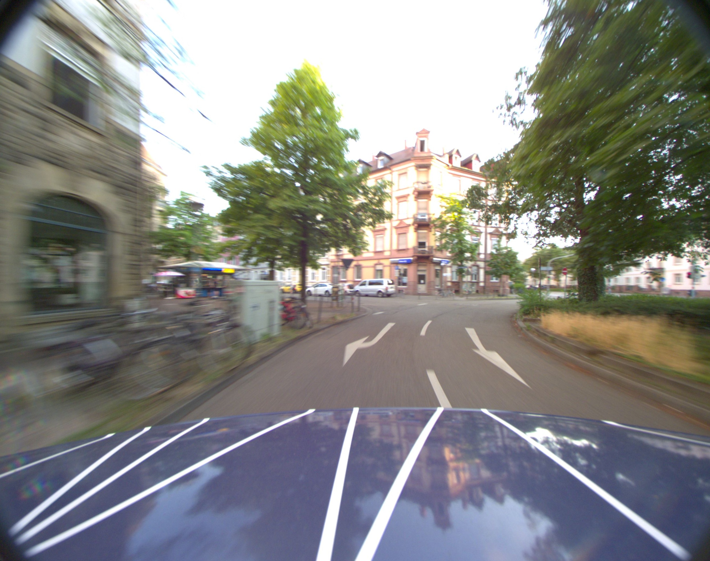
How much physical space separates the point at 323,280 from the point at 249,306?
32.9 meters

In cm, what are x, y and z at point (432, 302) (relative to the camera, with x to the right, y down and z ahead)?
(633, 158, 2084)

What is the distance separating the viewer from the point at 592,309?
985cm

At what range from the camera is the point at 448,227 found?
3072 cm

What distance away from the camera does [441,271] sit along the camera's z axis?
30079mm

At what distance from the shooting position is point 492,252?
2990 centimetres

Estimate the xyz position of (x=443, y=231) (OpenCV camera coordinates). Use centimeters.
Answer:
(1048, -621, 2987)

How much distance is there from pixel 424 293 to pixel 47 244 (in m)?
27.3

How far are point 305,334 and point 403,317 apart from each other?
563 cm

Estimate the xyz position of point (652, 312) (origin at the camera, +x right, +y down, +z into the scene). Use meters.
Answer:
(10.13, 1.01, 8.55)

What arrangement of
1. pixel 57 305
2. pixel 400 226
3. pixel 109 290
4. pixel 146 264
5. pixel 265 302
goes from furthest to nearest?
pixel 400 226 > pixel 57 305 > pixel 146 264 > pixel 109 290 > pixel 265 302

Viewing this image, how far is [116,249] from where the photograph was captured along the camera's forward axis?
7014mm

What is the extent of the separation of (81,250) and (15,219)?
9.52 metres

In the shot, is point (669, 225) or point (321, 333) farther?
point (669, 225)

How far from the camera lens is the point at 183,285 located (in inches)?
842

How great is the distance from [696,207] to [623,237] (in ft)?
5.83

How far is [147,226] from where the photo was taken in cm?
816

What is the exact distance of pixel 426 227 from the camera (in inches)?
1124

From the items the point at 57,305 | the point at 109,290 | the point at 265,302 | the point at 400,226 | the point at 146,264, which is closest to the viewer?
the point at 265,302

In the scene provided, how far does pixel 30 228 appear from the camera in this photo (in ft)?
17.7

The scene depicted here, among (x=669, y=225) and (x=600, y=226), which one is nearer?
(x=600, y=226)

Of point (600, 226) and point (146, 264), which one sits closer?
point (600, 226)

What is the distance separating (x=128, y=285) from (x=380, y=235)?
2731 cm
